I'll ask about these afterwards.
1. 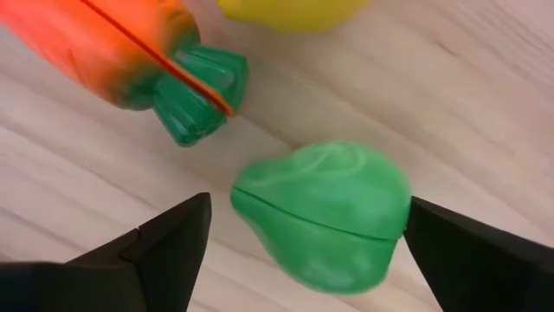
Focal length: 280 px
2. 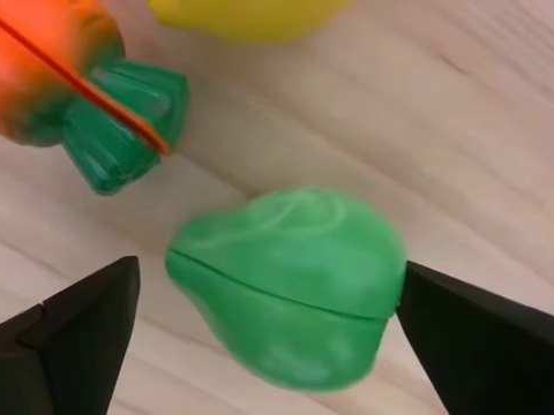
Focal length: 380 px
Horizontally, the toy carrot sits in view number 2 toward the left.
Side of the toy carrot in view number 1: left.
